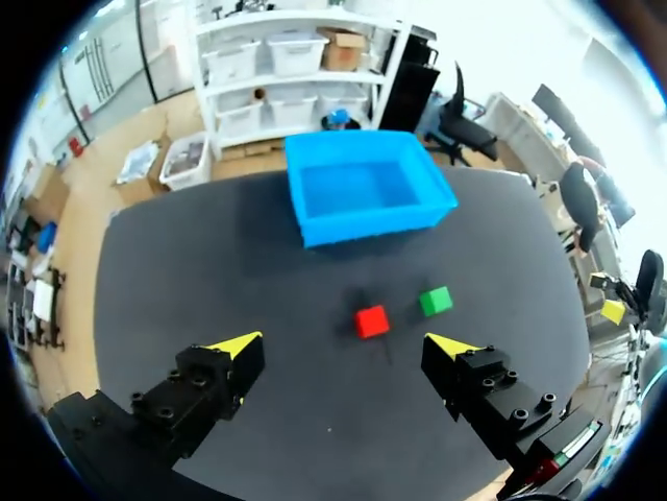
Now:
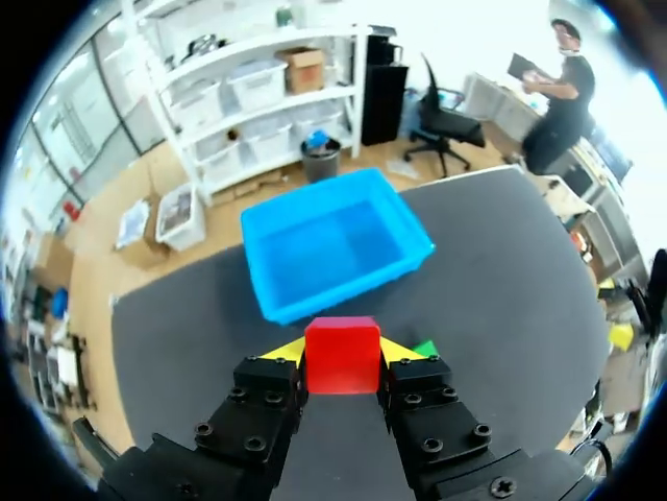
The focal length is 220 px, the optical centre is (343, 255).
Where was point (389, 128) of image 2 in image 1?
[407, 124]
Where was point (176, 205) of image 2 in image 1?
[185, 152]
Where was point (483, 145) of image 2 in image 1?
[494, 159]
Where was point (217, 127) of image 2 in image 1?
[247, 83]
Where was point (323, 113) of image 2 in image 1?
[349, 94]
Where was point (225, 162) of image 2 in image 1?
[244, 119]
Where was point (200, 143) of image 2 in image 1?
[224, 96]
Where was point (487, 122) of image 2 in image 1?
[501, 141]
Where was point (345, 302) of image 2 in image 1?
[370, 237]
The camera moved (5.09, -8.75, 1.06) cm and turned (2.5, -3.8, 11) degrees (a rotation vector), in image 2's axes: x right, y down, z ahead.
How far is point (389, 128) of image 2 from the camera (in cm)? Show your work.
Same point in image 1: (407, 124)
Lens distortion: too large to triangulate
Estimated depth ≈ 152.5 cm
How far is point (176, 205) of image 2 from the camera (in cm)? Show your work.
Same point in image 1: (185, 152)
Lens distortion: too large to triangulate
Estimated depth ≈ 117.5 cm
